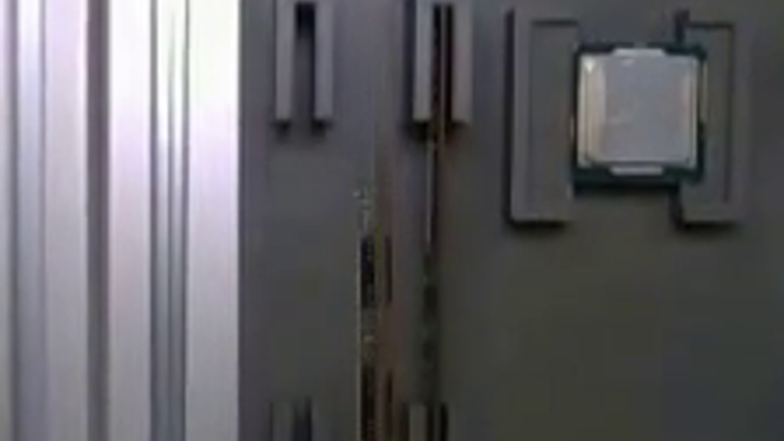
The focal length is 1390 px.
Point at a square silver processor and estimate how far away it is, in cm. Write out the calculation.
Position in the image: (638, 103)
Endpoints: (638, 47), (638, 176)
Size in pixels = 176 - 47 = 129 px
Actual size: about 3.4 cm
Distance from the camera = focal length * actual size / size in pixels = 1390 * 3.4 / 129 = 36.6 cm
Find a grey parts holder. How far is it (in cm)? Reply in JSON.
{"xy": [614, 348], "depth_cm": 38.5}
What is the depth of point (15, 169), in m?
0.38
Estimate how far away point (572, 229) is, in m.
0.38
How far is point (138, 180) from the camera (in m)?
0.39
